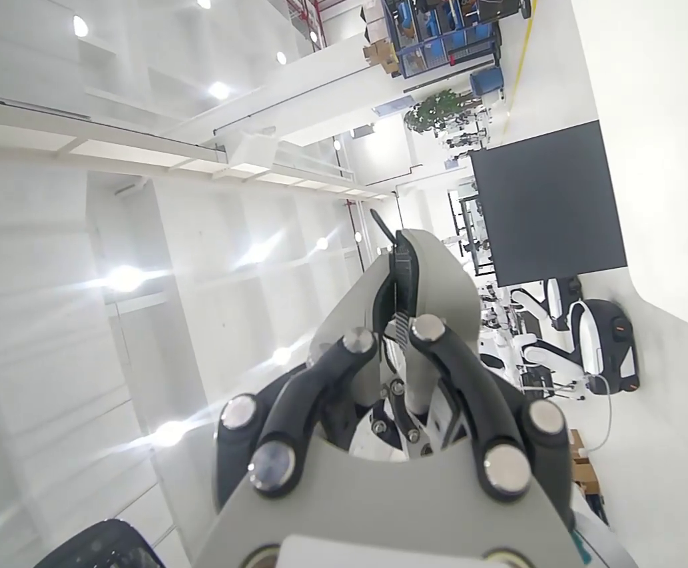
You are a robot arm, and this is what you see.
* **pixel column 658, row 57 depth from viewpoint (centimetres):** 29
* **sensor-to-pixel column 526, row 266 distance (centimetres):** 154
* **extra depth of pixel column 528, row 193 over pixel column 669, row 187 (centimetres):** 113
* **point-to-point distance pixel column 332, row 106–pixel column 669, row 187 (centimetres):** 508
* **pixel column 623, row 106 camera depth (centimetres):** 40
